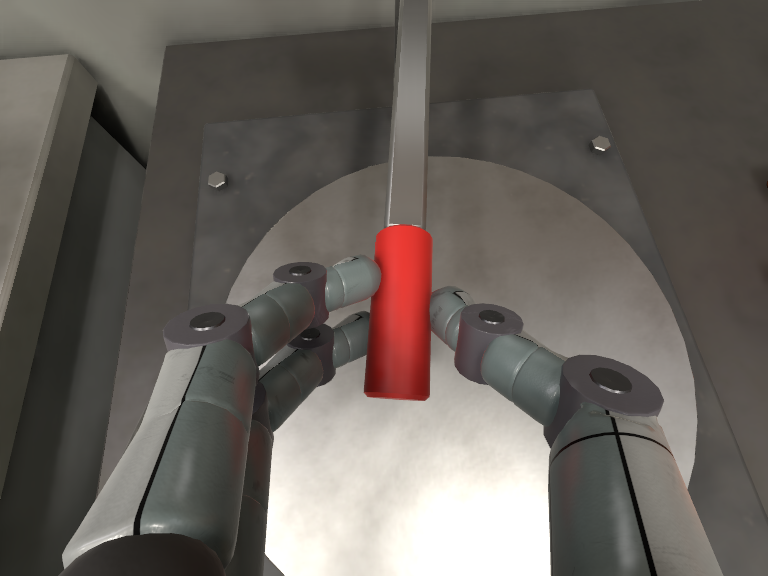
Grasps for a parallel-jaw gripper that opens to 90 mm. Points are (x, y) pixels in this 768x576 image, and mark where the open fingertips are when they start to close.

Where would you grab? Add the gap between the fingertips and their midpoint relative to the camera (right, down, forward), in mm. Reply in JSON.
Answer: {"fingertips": [[199, 195], [238, 172]], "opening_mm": 37, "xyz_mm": [-136, -86, 283]}

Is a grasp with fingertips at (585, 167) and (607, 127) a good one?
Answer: Yes

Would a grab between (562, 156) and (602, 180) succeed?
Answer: No

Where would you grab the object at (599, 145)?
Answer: [[578, 137], [617, 159]]

